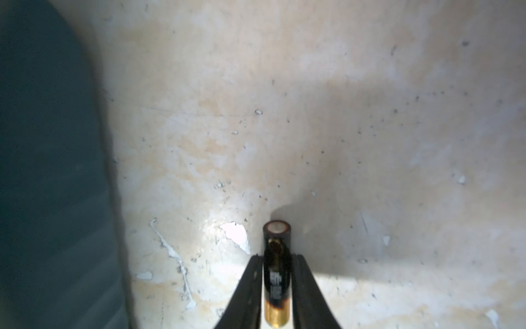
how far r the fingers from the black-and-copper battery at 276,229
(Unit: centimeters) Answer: 2.1
